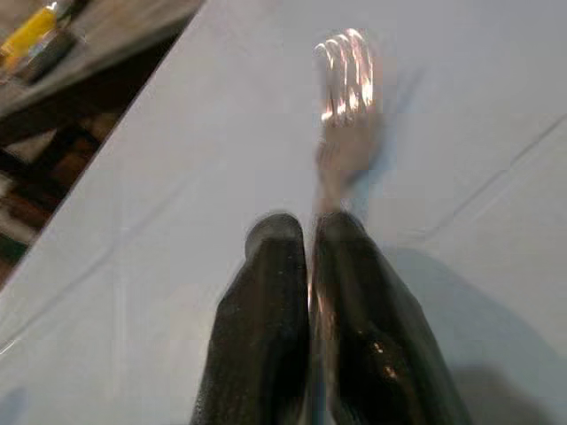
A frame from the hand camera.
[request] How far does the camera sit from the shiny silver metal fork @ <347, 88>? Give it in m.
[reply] 0.15 m
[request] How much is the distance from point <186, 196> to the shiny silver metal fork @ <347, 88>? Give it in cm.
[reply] 9 cm
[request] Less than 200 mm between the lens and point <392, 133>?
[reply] Yes
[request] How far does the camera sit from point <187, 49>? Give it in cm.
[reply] 29 cm
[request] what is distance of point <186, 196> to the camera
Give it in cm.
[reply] 17 cm
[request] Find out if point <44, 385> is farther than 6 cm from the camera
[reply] Yes
